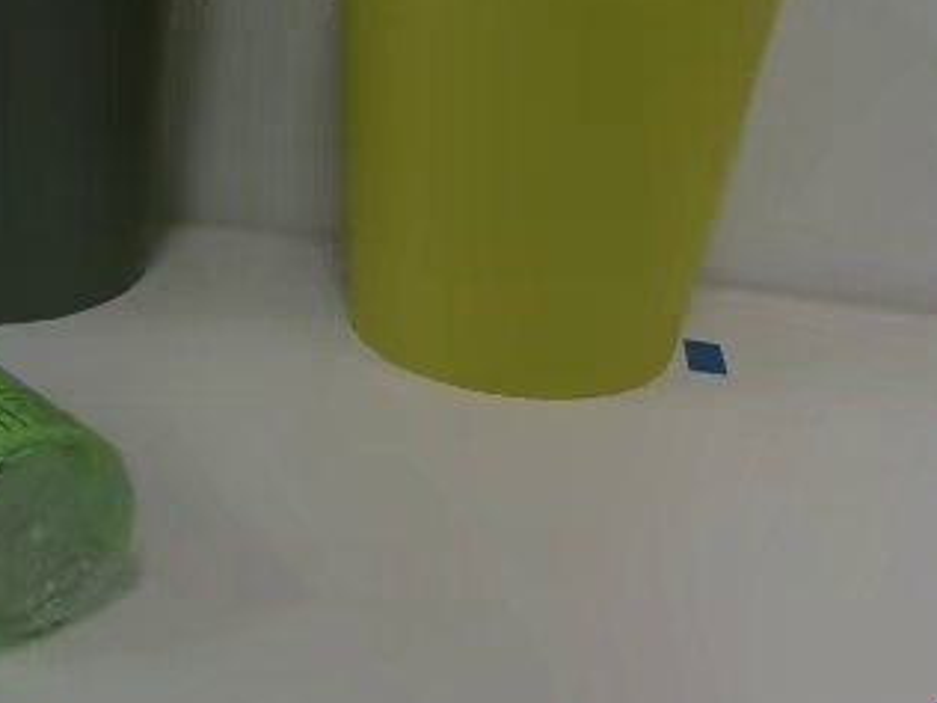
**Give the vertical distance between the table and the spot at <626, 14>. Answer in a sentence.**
Measured up from the table, the spot at <626, 14> is at 16.3 cm.

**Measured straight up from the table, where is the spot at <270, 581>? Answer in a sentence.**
Relative to the table, the height of the spot at <270, 581> is 0.0 cm.

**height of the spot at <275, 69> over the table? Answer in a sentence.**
The spot at <275, 69> is 8.9 cm above the table.

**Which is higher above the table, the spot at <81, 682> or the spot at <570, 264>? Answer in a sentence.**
Of the spot at <81, 682> and the spot at <570, 264>, the spot at <570, 264> is higher.

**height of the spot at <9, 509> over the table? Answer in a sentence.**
Measured up from the table, the spot at <9, 509> is at 4.5 cm.

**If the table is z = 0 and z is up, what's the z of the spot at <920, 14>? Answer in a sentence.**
Measured up from the table, the spot at <920, 14> is at 15.9 cm.

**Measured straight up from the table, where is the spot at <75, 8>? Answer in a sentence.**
Relative to the table, the height of the spot at <75, 8> is 13.4 cm.

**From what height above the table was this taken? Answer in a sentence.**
The camera is 21.6 cm above the table.

